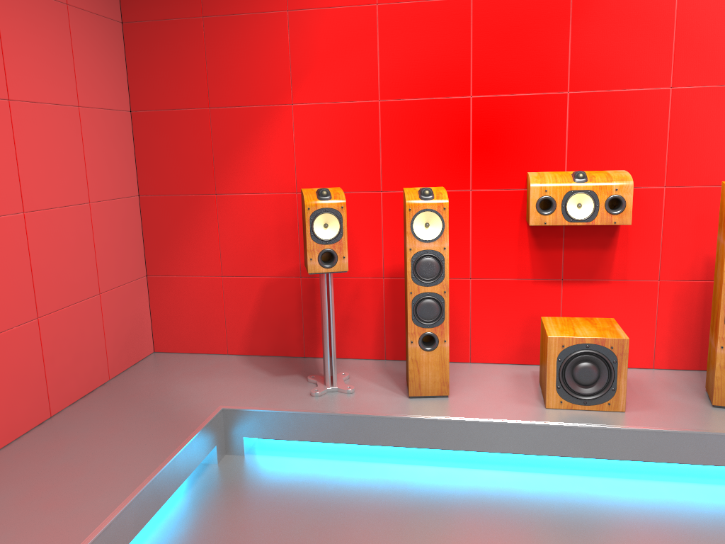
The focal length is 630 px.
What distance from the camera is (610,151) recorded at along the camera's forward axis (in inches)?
130

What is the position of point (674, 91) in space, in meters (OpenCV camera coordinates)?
(1.58, -0.92, 3.18)

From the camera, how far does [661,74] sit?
318cm

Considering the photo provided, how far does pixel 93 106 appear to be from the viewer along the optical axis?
338 centimetres

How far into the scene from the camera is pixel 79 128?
3269 mm

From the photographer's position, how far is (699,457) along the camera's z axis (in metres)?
2.73

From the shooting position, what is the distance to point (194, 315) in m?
3.93

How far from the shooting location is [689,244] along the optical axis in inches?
130

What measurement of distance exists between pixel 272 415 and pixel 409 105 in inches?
70.7

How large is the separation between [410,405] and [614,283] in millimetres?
1326

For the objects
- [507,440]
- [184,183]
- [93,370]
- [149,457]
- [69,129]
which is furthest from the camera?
[184,183]

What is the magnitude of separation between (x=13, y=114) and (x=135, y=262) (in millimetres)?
1203

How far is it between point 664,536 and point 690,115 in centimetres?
204

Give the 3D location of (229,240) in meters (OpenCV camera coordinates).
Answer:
(-0.80, -0.19, 3.78)

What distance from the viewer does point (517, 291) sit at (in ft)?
11.6

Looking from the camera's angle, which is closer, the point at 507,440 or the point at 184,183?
the point at 507,440

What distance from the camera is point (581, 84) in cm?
326

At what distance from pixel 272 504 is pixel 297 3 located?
258 centimetres

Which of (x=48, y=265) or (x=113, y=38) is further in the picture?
(x=113, y=38)

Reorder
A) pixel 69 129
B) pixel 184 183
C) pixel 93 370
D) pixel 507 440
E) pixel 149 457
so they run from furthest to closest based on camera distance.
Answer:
pixel 184 183
pixel 93 370
pixel 69 129
pixel 507 440
pixel 149 457

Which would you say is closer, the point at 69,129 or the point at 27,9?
the point at 27,9

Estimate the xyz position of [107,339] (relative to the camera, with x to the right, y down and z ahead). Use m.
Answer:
(-1.43, 0.38, 3.53)

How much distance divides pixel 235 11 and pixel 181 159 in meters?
0.90
